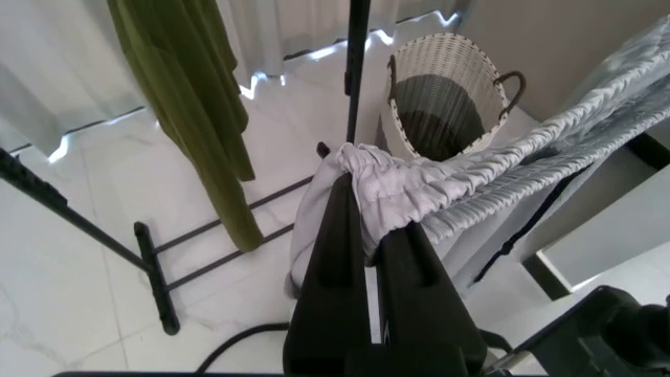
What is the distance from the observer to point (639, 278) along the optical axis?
1134 mm

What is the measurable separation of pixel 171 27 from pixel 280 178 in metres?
0.815

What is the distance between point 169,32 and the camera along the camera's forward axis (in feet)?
1.645

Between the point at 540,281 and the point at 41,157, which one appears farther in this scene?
the point at 41,157

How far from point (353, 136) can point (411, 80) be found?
31.6cm

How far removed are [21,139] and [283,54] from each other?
1.066 m

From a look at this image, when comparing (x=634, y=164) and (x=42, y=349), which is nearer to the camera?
(x=42, y=349)

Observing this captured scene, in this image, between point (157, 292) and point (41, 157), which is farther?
point (41, 157)

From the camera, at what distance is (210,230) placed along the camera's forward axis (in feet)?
3.853

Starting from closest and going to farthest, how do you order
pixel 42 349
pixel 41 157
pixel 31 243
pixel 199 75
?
pixel 199 75 < pixel 42 349 < pixel 31 243 < pixel 41 157

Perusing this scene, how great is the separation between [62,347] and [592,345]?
4.237 ft

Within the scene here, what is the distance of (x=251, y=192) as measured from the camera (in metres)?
1.258

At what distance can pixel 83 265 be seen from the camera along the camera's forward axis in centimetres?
110.0

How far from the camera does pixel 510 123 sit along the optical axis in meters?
1.478

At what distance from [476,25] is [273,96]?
3.248 ft

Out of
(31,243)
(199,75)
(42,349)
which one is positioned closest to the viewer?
(199,75)

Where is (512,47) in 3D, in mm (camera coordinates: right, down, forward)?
(777, -619, 1458)

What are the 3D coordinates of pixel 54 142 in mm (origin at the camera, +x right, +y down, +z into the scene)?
(-1080, -186, 1307)

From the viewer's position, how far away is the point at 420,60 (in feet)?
3.603

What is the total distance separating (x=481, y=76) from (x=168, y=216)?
1.138 m

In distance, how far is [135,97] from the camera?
138.0cm

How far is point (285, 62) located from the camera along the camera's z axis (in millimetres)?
1611

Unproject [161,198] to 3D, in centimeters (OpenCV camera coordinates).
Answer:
(-62.5, 2.8, 123.8)
